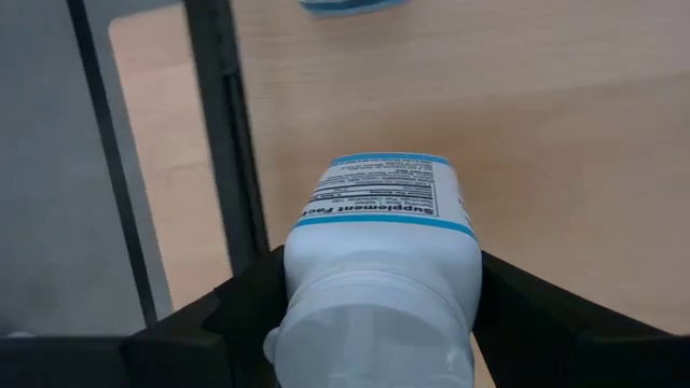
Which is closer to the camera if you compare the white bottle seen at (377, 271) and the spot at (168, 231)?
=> the white bottle seen at (377, 271)
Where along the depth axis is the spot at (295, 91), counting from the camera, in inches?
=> 6.2 inches
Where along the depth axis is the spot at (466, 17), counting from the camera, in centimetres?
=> 13.8 centimetres
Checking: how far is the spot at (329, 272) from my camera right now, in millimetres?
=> 69 millimetres
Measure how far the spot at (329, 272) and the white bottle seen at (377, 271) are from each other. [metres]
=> 0.010 metres
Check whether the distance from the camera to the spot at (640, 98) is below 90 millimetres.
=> no
